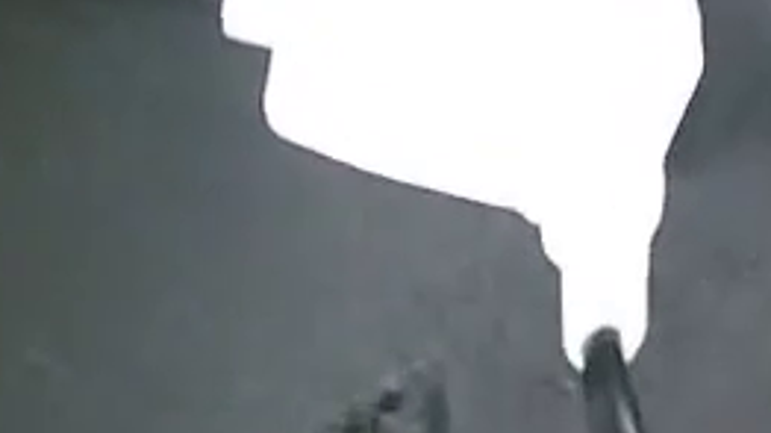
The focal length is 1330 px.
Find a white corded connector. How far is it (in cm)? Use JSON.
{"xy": [466, 78], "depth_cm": 15.6}
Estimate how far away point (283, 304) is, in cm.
20.3
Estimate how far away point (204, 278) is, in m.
0.201
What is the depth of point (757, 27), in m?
0.171
